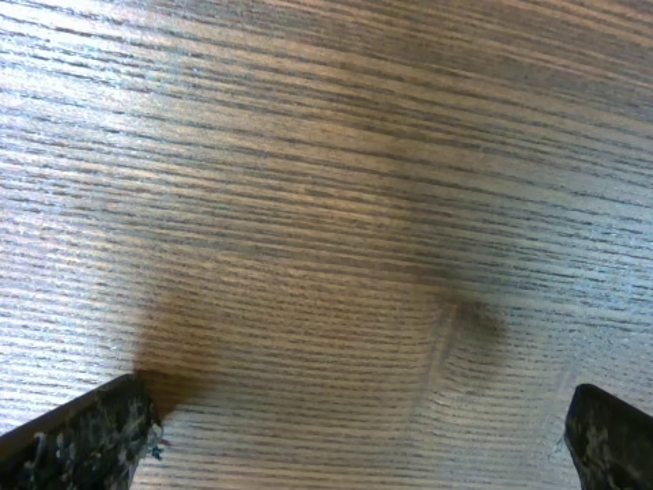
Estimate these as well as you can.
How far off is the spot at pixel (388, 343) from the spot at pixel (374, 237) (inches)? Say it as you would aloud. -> One inch
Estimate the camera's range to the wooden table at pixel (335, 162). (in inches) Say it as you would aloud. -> Four inches
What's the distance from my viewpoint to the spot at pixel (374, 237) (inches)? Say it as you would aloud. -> Four inches
